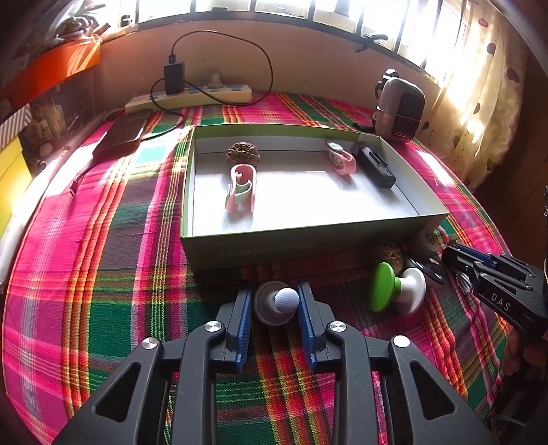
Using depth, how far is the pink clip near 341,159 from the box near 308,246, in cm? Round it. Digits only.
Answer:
13
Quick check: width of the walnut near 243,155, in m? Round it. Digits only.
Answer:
0.03
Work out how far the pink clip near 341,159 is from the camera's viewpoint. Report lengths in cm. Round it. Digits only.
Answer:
21
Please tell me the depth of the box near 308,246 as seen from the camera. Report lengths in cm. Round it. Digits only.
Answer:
14
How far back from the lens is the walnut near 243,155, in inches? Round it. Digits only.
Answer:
7
